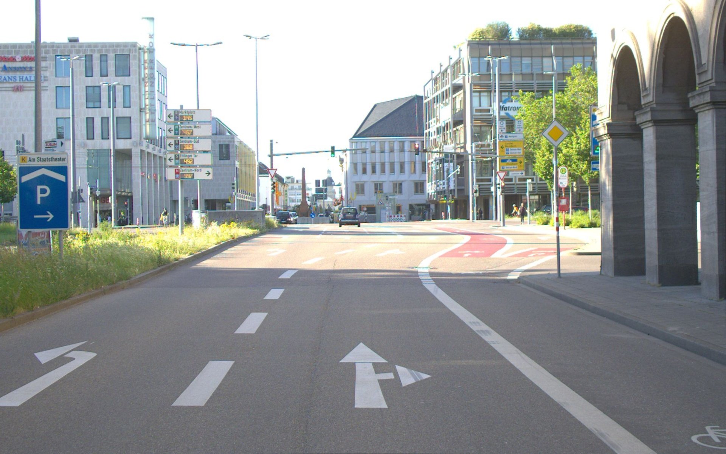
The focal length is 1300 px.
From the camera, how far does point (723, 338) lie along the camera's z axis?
555 inches

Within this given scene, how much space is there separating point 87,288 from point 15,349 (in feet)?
23.7

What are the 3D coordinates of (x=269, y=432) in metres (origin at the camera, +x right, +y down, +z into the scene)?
(-0.63, 1.43, 8.85)

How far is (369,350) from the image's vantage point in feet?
46.3

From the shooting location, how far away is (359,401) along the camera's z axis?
10.4 metres

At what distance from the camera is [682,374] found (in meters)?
12.1

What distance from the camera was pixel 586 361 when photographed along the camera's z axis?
13.2 m

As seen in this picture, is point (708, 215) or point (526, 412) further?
point (708, 215)

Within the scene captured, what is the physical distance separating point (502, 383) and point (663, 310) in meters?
7.10

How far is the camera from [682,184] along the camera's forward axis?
73.3 feet

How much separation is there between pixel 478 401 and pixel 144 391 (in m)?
2.82

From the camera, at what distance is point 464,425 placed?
30.4ft

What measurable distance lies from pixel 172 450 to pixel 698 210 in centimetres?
1580

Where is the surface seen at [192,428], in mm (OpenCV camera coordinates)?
(-1176, 1433, 9074)

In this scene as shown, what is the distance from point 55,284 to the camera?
19.4m

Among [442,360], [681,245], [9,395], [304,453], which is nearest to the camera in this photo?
[304,453]

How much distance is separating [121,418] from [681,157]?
1492 cm

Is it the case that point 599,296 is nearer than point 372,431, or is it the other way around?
point 372,431

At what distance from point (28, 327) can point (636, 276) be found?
13.5 m

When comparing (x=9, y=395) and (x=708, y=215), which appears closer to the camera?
(x=9, y=395)

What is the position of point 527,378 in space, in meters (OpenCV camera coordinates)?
(1.53, 1.42, 11.84)

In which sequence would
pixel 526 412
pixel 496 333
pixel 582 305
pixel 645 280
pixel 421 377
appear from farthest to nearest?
pixel 645 280 > pixel 582 305 > pixel 496 333 > pixel 421 377 > pixel 526 412

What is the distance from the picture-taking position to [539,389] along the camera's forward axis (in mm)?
11182
